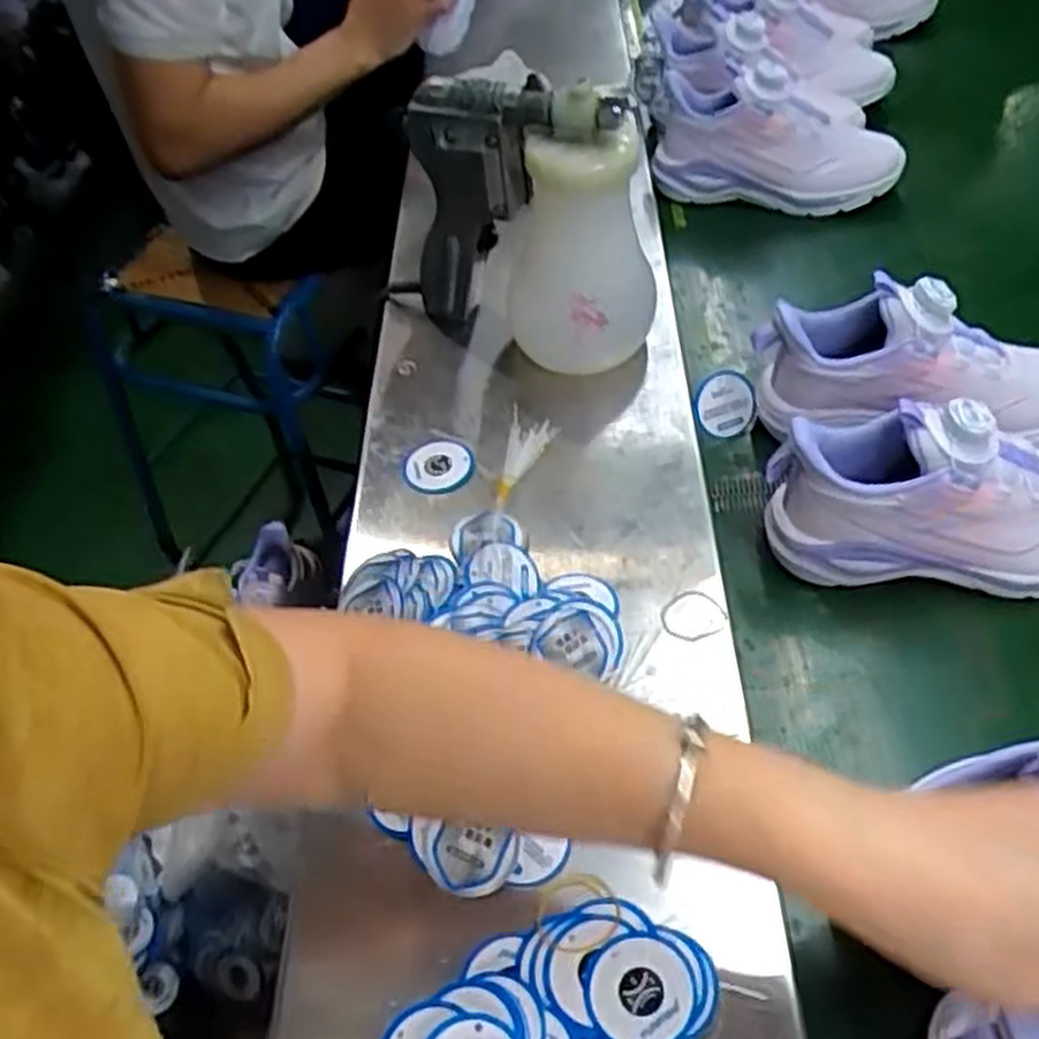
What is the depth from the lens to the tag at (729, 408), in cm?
66.1
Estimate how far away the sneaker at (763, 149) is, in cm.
80.6
